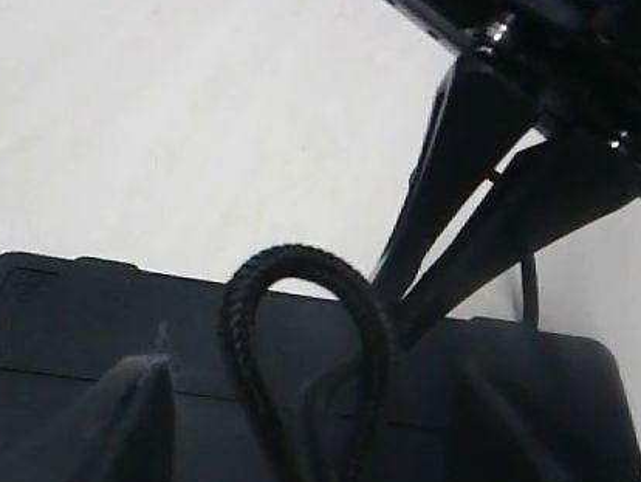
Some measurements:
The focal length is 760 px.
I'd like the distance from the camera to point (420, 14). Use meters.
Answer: Roughly 0.204 m.
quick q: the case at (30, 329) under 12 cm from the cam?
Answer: no
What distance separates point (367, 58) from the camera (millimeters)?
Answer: 586 mm.
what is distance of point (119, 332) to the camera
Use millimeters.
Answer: 293 mm, roughly.
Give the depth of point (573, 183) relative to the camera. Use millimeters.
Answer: 199 mm, roughly.
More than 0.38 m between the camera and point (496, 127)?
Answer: no
